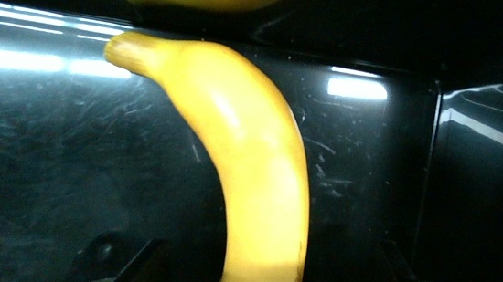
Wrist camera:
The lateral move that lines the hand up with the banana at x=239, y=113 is 0.4 inches left.
